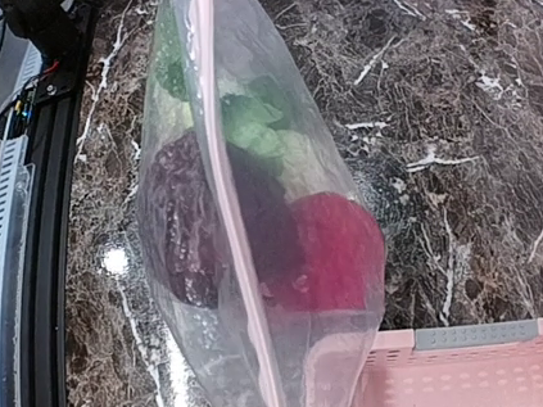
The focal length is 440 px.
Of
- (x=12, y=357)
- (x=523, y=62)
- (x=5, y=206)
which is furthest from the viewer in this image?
(x=5, y=206)

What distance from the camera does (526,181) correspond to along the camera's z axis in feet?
1.159

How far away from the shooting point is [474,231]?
13.55 inches

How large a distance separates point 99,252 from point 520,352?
1.262 feet

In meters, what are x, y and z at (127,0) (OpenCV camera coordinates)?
(-0.216, -0.308, 0.595)

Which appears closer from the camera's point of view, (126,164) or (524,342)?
(524,342)

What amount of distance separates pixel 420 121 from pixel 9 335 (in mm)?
465

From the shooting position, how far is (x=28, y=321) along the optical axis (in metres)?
0.388

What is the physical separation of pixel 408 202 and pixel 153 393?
272 millimetres

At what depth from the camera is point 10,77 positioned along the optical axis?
575 millimetres

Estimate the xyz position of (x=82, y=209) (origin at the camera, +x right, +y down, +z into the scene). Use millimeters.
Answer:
(-198, 5, 434)

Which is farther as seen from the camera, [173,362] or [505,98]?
[505,98]

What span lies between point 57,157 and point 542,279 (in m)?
0.516

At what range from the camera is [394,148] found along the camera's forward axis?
394mm

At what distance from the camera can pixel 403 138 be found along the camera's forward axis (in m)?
0.397

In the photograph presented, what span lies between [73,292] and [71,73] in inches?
11.87

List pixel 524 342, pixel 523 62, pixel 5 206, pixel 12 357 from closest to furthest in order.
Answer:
pixel 524 342 < pixel 12 357 < pixel 523 62 < pixel 5 206

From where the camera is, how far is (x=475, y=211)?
352mm

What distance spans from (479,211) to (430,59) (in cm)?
18.0

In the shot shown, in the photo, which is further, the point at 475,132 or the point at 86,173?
the point at 86,173

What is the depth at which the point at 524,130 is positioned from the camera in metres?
0.375

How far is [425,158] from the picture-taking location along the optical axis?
1.257 feet

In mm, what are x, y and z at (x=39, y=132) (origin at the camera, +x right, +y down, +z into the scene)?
(-294, -93, 502)
